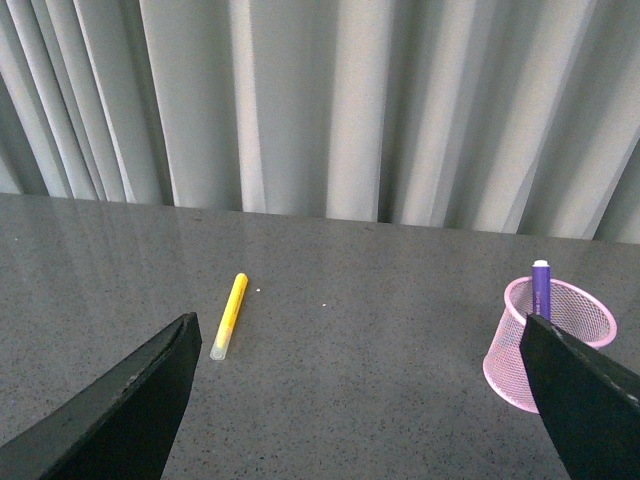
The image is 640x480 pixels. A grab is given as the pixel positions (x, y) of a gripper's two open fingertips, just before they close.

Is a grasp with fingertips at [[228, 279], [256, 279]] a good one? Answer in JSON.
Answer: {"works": false, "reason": "off_balance"}

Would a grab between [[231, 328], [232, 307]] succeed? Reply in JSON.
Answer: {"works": false, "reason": "too_narrow"}

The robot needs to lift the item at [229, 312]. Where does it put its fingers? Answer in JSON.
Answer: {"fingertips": [[217, 314], [247, 316]]}

